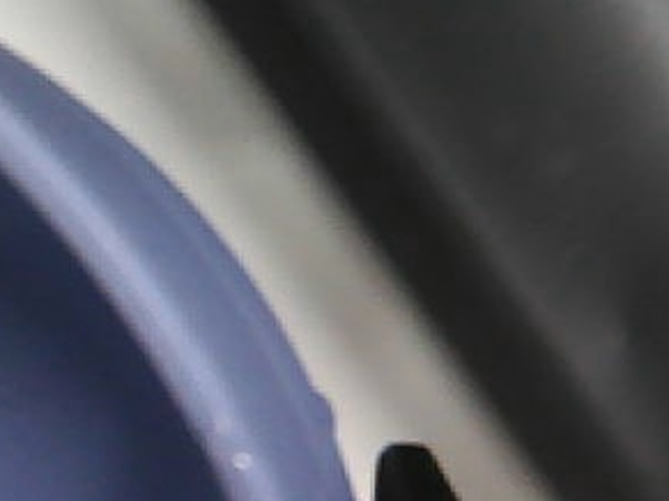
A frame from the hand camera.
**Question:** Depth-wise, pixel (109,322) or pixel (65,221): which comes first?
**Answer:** Pixel (65,221).

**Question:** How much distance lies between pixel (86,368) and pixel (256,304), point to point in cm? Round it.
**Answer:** 5 centimetres.

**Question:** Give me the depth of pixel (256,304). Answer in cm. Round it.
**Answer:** 12 centimetres.

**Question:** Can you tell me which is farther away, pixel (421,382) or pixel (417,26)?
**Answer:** Pixel (421,382).

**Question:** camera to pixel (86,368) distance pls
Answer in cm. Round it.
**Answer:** 16 centimetres.

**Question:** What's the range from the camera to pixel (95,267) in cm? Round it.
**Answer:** 10 centimetres.

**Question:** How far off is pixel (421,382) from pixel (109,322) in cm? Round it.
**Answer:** 22 centimetres.

